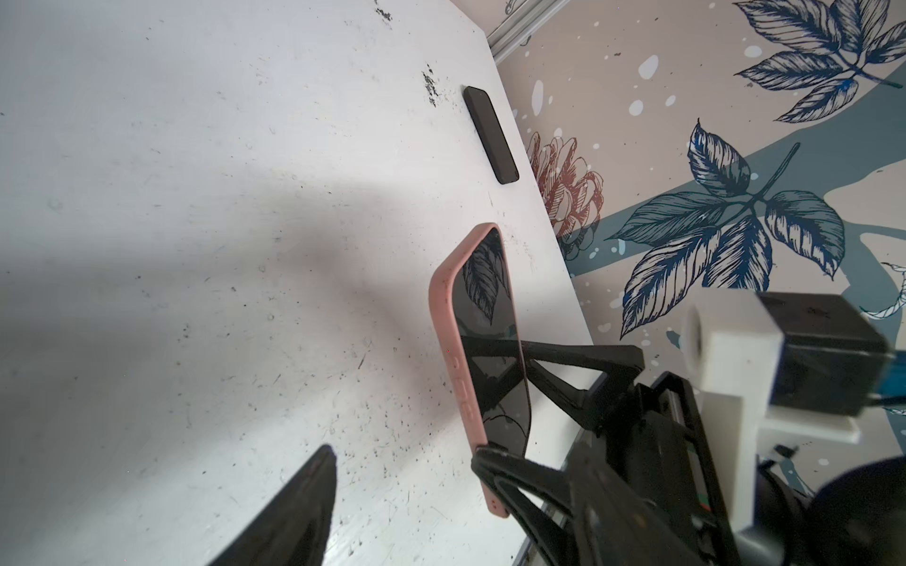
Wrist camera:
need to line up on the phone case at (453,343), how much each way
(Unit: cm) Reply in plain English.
Jog 0.2 cm to the right and 0.6 cm up.

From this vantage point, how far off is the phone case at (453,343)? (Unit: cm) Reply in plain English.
Roughly 13.1 cm.

